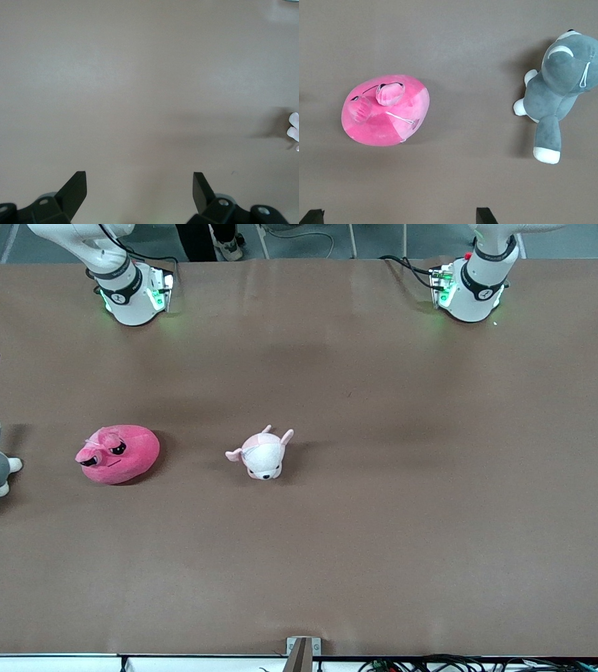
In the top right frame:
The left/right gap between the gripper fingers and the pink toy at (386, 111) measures 43 mm to the left.
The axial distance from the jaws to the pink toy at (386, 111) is 314 mm.
